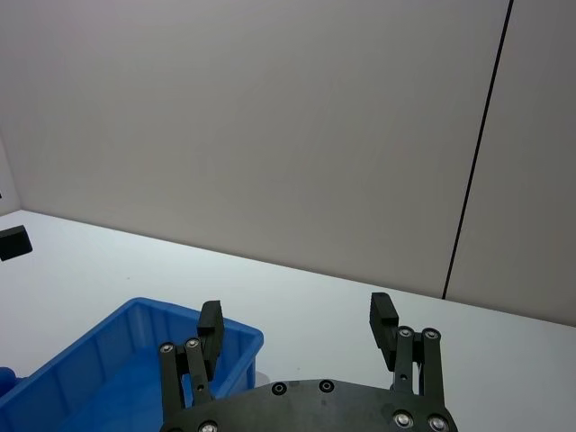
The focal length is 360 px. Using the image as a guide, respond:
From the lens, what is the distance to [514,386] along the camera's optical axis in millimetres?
406

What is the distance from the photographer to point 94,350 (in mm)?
377

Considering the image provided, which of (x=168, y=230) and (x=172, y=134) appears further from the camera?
(x=168, y=230)

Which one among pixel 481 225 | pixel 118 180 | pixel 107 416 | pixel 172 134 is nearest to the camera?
pixel 107 416

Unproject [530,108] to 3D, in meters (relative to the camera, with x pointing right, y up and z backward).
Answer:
(0.295, 0.131, -0.425)

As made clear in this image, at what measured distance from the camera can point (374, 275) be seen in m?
0.586

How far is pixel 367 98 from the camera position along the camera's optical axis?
494mm

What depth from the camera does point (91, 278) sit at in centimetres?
58.8

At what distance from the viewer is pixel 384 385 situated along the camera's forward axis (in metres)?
0.408

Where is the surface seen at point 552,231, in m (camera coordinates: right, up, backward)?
(0.349, -0.020, -0.461)

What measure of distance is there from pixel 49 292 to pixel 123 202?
0.795ft

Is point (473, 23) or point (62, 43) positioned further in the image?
point (62, 43)

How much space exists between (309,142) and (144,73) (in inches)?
12.53

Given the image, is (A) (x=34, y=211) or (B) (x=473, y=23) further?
(A) (x=34, y=211)

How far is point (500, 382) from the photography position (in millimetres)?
410

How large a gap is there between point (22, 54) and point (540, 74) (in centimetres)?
88.5

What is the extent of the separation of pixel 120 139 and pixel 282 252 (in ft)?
1.250

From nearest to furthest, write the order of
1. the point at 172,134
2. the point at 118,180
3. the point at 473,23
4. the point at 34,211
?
1. the point at 473,23
2. the point at 172,134
3. the point at 118,180
4. the point at 34,211

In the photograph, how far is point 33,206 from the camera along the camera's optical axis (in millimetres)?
857

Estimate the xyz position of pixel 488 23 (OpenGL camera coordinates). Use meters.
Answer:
(0.238, 0.227, -0.414)

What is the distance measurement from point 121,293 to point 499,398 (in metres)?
0.531

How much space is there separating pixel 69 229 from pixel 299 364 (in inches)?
23.24

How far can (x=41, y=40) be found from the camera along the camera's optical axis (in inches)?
26.15
